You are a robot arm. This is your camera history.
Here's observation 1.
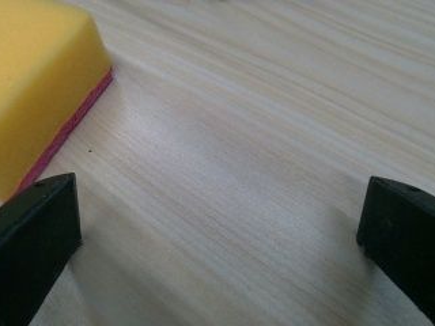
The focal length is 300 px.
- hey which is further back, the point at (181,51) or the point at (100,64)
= point at (181,51)
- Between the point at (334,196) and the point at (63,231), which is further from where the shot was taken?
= point at (334,196)
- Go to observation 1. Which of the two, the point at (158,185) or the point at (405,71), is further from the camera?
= point at (405,71)
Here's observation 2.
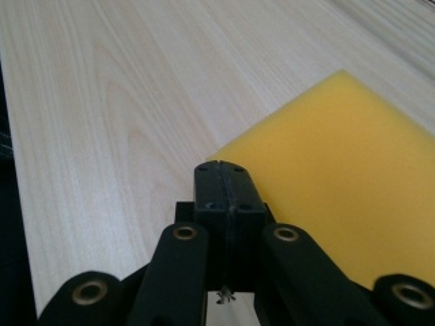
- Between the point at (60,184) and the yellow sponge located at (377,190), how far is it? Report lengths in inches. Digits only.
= 5.9
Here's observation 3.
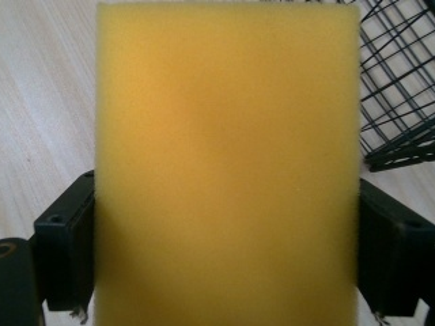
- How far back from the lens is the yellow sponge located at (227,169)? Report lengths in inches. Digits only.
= 2.8
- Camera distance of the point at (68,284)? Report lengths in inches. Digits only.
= 2.5
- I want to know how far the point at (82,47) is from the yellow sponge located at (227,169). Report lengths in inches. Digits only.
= 5.3
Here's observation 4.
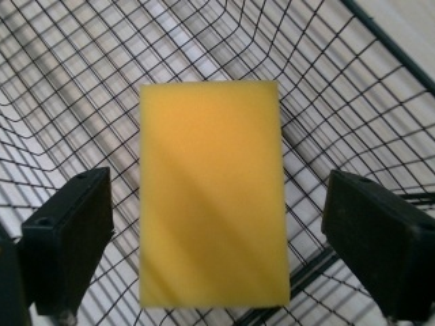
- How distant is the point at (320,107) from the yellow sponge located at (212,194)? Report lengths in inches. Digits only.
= 3.7
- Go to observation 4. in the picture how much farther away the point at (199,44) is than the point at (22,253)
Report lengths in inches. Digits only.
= 5.1
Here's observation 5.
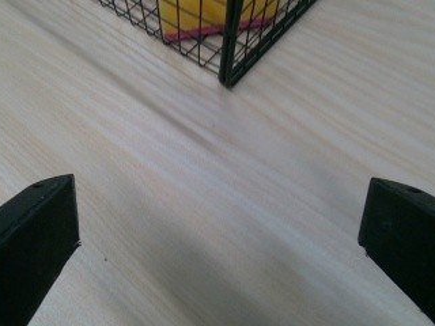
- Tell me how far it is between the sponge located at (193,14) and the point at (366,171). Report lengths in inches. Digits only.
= 4.9
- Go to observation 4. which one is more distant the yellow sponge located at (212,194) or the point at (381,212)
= yellow sponge located at (212,194)
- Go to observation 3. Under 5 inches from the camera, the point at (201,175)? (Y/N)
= Y
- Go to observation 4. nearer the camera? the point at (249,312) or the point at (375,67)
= point at (249,312)
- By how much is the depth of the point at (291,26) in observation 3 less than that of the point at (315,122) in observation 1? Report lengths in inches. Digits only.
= 2.0
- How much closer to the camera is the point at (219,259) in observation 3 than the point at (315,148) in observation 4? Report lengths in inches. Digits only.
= 4.3
